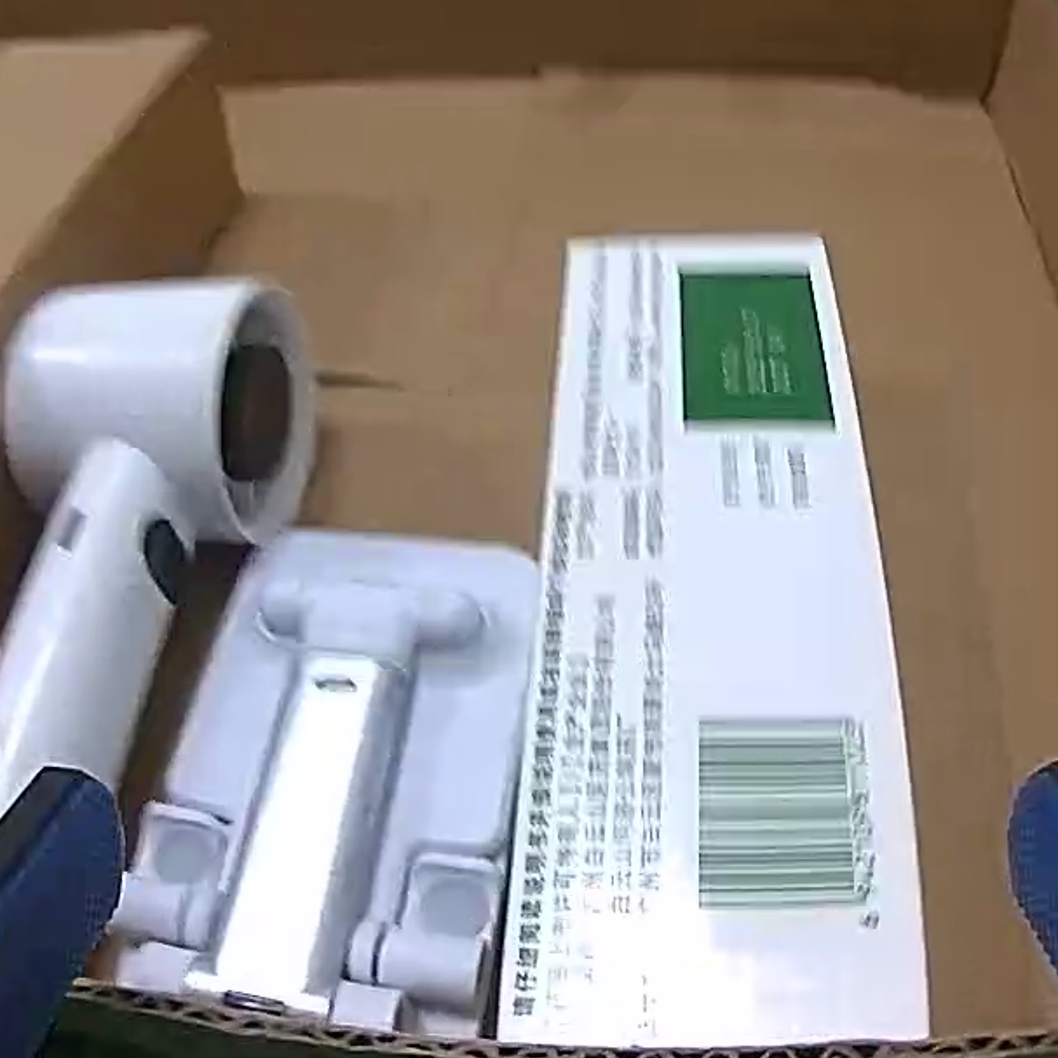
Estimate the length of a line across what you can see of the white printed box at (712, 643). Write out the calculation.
Real size ≈ 7.0 cm
Edges: (536, 646), (896, 641)
Size in the image = √((896 - 536)² + (646 - 641)²) = 360 px
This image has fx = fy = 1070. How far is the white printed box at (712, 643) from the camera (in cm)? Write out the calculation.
Distance from the camera = focal length · real size / size in the image = 1070 · 7.0 / 360 = 20.8 cm
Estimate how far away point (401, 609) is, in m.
0.208
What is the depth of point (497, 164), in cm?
34.8
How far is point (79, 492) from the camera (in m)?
0.204
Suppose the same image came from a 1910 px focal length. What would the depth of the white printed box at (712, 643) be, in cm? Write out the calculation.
Distance from the camera = focal length · real size / size in the image = 1910 · 7.0 / 360 = 37.1 cm
